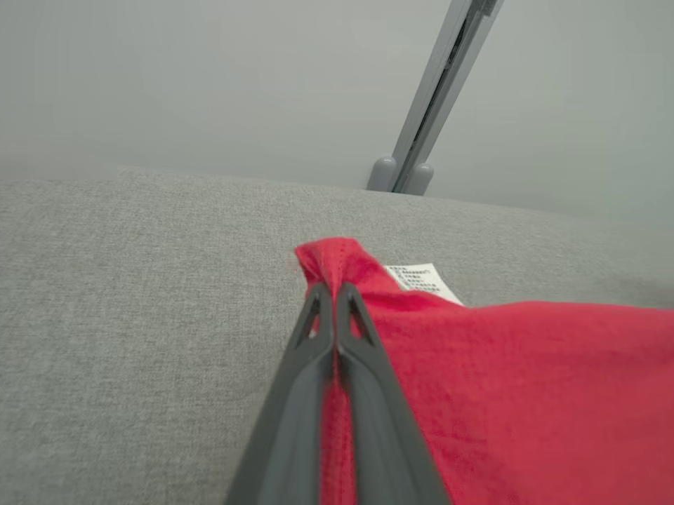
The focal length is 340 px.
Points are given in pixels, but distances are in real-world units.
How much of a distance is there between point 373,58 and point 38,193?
45.1 centimetres

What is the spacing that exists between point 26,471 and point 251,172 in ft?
1.772

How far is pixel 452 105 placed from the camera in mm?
567

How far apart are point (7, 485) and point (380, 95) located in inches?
22.53

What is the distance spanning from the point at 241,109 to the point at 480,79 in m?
0.376

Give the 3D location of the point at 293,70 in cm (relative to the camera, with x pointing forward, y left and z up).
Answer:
(49.7, 6.2, 26.0)

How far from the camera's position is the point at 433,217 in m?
0.296

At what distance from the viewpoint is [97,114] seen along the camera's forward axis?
49.8cm

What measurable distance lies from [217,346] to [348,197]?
17.6 cm

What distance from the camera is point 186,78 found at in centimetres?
48.3

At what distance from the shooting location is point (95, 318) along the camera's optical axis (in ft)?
0.496

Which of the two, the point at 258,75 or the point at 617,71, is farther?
the point at 617,71

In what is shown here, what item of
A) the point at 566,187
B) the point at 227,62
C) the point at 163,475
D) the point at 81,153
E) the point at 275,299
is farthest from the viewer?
the point at 566,187

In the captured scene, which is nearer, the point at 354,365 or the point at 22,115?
the point at 354,365

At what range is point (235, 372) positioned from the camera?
0.485 ft

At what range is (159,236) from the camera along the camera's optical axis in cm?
19.8

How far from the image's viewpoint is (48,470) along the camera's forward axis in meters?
0.107

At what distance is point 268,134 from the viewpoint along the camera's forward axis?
0.559m

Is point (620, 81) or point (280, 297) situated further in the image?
point (620, 81)

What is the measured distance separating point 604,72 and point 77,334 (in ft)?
2.516

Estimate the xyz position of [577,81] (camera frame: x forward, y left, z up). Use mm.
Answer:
(557, -401, 285)

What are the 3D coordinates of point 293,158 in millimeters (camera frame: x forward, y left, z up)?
(595, 74, 161)

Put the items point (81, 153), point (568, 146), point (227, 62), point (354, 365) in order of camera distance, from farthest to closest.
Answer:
point (568, 146) > point (81, 153) > point (227, 62) > point (354, 365)
